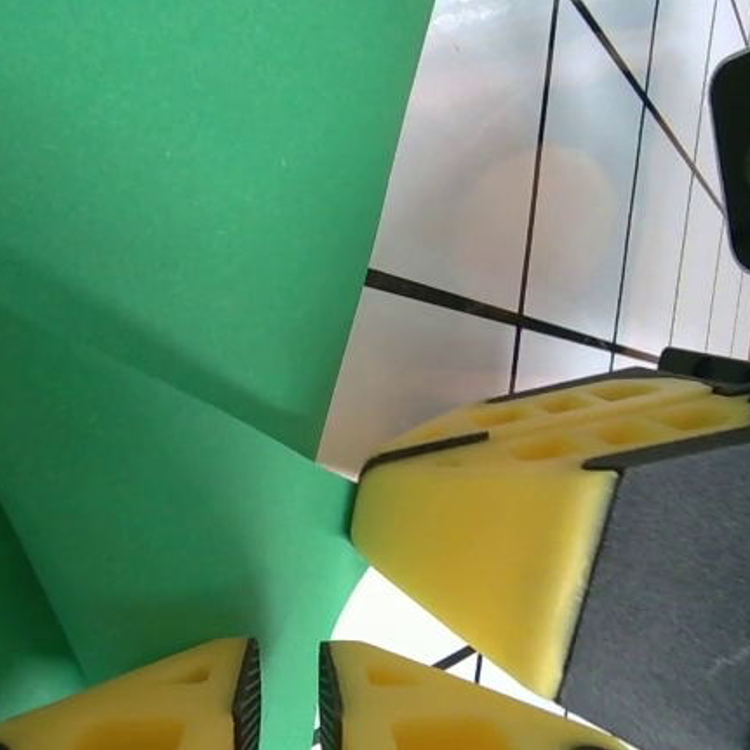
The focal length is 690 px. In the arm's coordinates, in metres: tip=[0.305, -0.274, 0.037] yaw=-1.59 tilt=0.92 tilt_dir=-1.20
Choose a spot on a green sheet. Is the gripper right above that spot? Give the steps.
Green sheet: at (119, 199)
Going straight down, the gripper lands at: (210, 637)
Error right in the picture ≈ -0.008 m
Error up in the picture ≈ 0.064 m
Picture right, in the arm's axes = (cos(yaw), sin(yaw)) = (cos(-1.59), sin(-1.59)) = (-0.019, -1.000)
Picture up, in the arm's axes = (-sin(yaw), cos(yaw)) = (1.000, -0.019)
Move = error right * picture right + error up * picture up = -0.008 * (-0.019, -1.000) + 0.064 * (1.000, -0.019) = (0.064, 0.007) m
Target = tip + move = (0.305, -0.274) + (0.064, 0.007) = (0.369, -0.267) m
Distance to move = sqrt(0.064^2 + 0.007^2) = 0.064 m
Lined up (within 0.02 m)? 0.064 >= 0.02, so no
